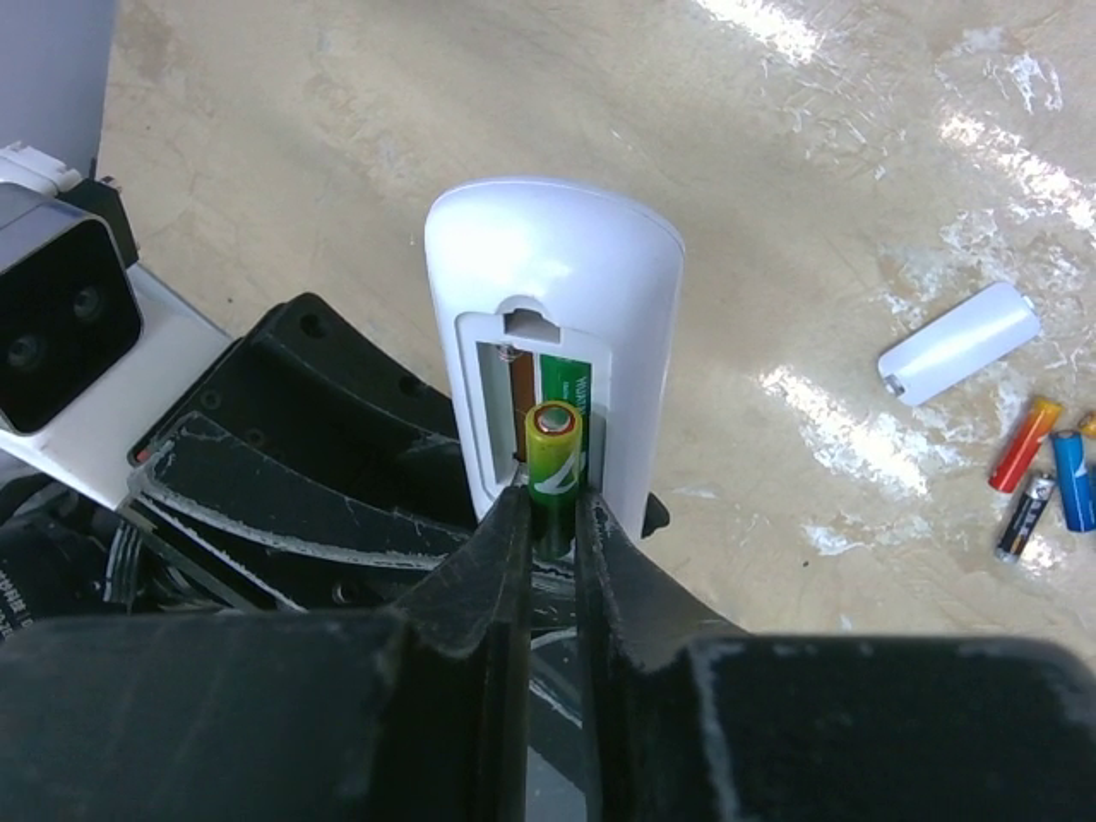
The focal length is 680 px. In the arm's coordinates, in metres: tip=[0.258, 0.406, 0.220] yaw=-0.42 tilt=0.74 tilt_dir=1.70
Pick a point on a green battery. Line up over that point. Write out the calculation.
Green battery: pixel (552, 449)
Going straight down, the gripper lands at: (555, 502)
Offset right in the picture ≈ 0.008 m
Offset up in the picture ≈ 0.018 m
Picture right, in the arm's axes = (cos(yaw), sin(yaw)) = (cos(-0.42), sin(-0.42)) = (0.913, -0.408)
Picture up, in the arm's axes = (-sin(yaw), cos(yaw)) = (0.408, 0.913)
Move = offset right · picture right + offset up · picture up = 0.008 · (0.913, -0.408) + 0.018 · (0.408, 0.913) = (0.015, 0.013) m
New position = tip + move = (0.258, 0.406) + (0.015, 0.013) = (0.273, 0.419) m
Distance to move = √(0.015² + 0.013²) = 0.01985 m
Lined up before the move (within 0.02 m)? 0.01985 < 0.02, so yes
